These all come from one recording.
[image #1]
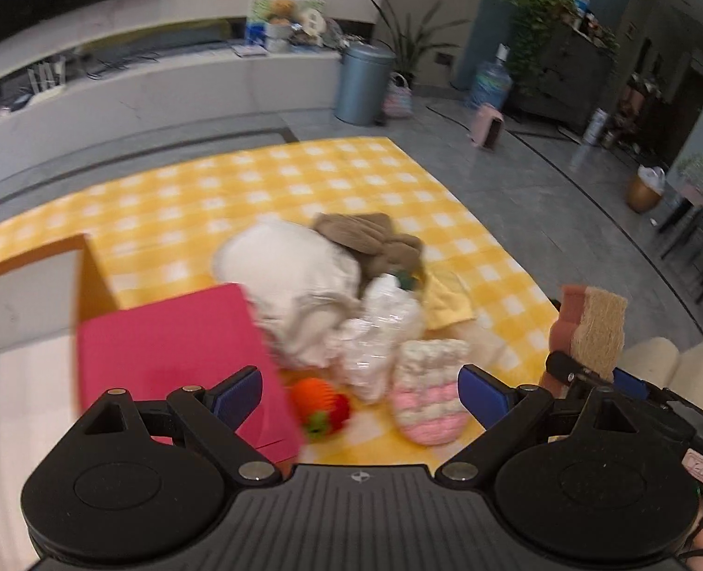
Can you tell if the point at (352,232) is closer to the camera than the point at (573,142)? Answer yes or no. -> yes
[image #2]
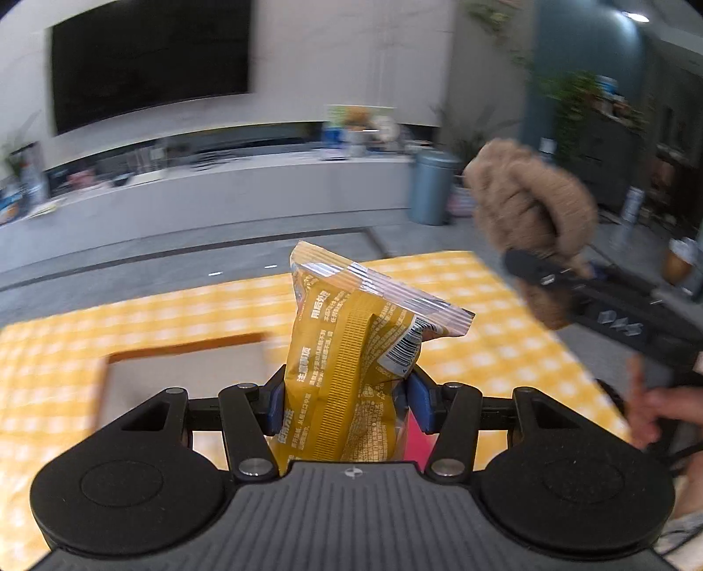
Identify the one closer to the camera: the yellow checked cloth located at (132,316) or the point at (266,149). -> yellow checked cloth located at (132,316)
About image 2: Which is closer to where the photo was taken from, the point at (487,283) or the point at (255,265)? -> point at (487,283)
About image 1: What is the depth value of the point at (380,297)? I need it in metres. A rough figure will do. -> 0.3
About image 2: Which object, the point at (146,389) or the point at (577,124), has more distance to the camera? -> point at (577,124)
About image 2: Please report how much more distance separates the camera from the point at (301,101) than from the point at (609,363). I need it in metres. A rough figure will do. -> 0.6
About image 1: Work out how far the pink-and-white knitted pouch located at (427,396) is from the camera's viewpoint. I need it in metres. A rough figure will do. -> 0.3
